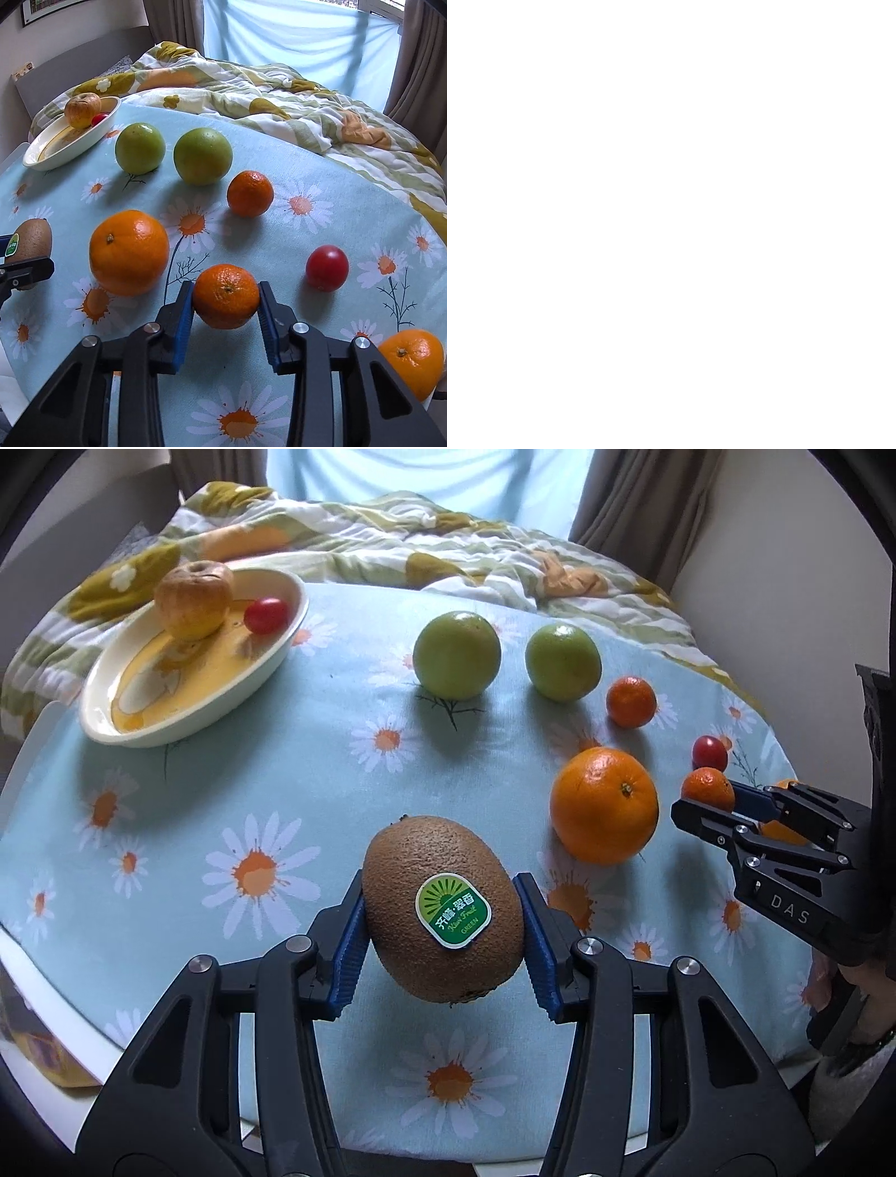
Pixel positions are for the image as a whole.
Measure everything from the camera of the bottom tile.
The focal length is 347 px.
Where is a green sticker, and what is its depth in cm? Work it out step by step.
Location: (443, 905)
Opposite edges: (424, 881), (477, 936)
Size in pixels = √((477 − 424)² + (936 − 881)²) = 76 px
Physical size ≈ 2.1 cm
Distance = focal length × physical size ÷ size in pixels = 347 × 2.1 ÷ 76 = 9.6 cm
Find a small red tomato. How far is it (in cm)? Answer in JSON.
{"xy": [267, 616], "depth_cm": 20.3}
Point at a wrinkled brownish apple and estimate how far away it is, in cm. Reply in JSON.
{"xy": [194, 598], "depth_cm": 16.8}
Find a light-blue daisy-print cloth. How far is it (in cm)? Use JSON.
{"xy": [236, 797], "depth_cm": 16.1}
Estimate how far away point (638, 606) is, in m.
0.72
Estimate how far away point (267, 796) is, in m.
0.17
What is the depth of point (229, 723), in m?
0.18
